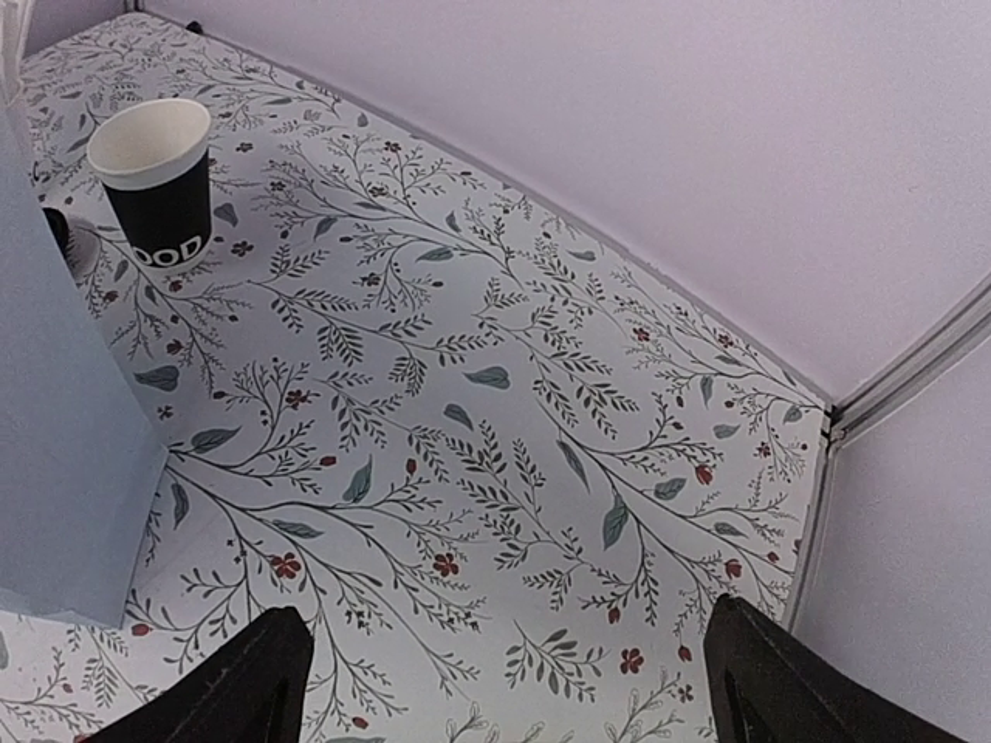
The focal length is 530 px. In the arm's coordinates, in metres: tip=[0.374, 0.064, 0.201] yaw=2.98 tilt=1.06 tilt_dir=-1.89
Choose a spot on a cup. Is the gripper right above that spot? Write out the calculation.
Cup: at (149, 154)
Where the gripper would land: (408, 667)
Gap right in the picture ~ -0.225 m
Gap up in the picture ~ 0.291 m
Picture right, in the arm's axes = (cos(yaw), sin(yaw)) = (cos(2.98), sin(2.98)) = (-0.987, 0.161)
Picture up, in the arm's axes = (-sin(yaw), cos(yaw)) = (-0.161, -0.987)
Move = gap right * picture right + gap up * picture up = -0.225 * (-0.987, 0.161) + 0.291 * (-0.161, -0.987) = (0.175, -0.323) m
Goal = tip + move = (0.374, 0.064) + (0.175, -0.323) = (0.549, -0.259) m
Distance to move = sqrt(0.175**2 + (-0.323)**2) = 0.367 m
Lined up (within 0.02 m)? 0.367 >= 0.02, so no
